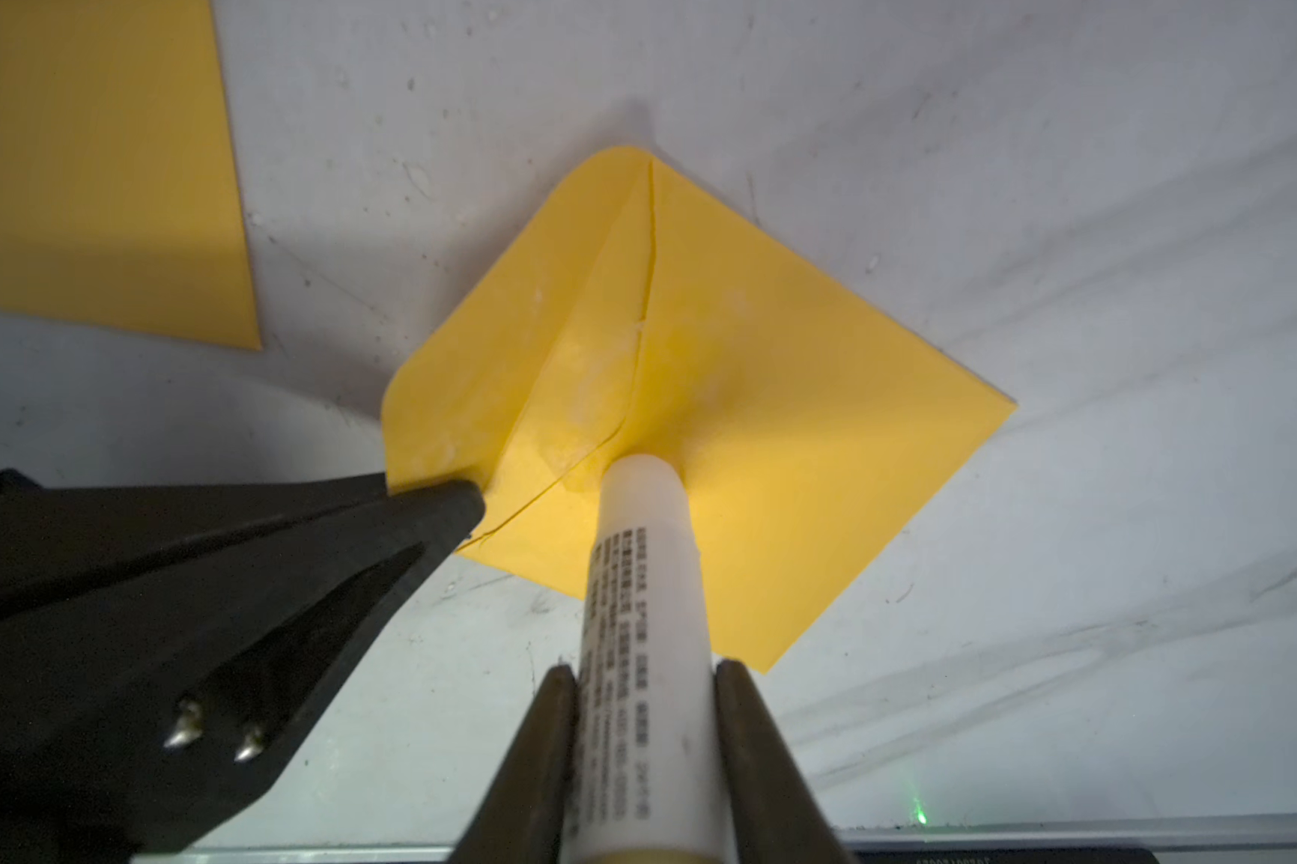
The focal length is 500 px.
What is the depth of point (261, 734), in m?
0.10
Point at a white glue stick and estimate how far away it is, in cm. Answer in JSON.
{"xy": [647, 778], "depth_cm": 6.8}
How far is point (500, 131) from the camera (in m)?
0.10
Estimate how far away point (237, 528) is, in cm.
9.4
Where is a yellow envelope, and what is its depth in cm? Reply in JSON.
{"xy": [647, 332], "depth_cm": 11.8}
